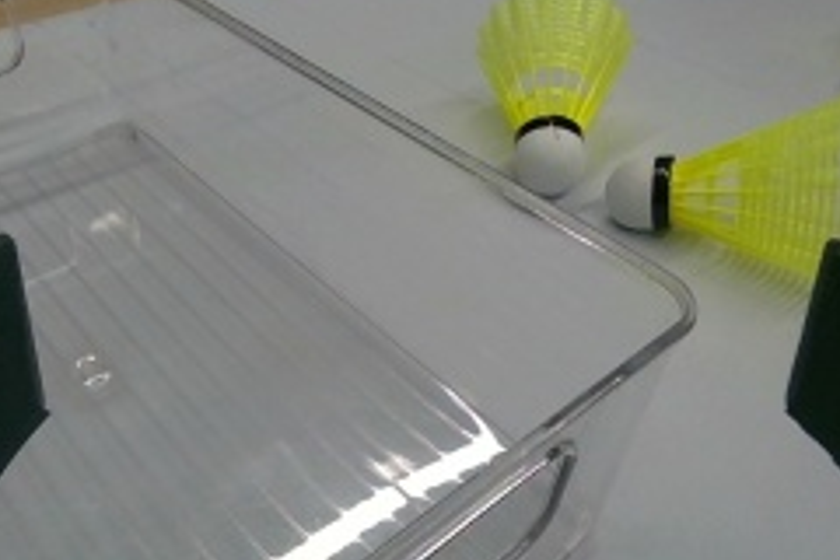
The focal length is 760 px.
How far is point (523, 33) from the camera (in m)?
0.302
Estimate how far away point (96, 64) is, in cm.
30.7
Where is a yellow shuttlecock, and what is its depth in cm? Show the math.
Location: (768, 194)
Edge pixels: (729, 140), (770, 266)
Size in the image = sqrt((770 - 729)**2 + (266 - 140)**2) = 133 px
Physical size ~ 4.5 cm
Depth = focal length * physical size / size in the image = 760 * 4.5 / 133 = 25.7 cm
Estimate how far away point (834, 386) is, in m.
0.083
